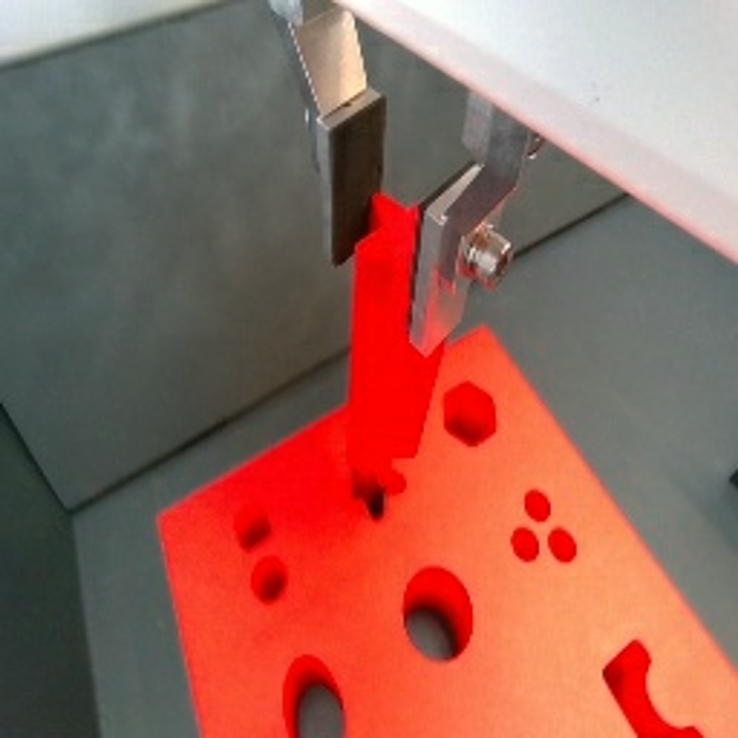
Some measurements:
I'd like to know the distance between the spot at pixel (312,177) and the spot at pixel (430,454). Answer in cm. roughly 18.4 centimetres
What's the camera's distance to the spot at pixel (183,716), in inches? roughly 9.9 inches
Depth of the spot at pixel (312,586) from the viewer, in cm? roughly 23.5 centimetres
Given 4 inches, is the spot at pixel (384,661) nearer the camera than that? nope
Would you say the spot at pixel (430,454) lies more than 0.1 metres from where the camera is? yep
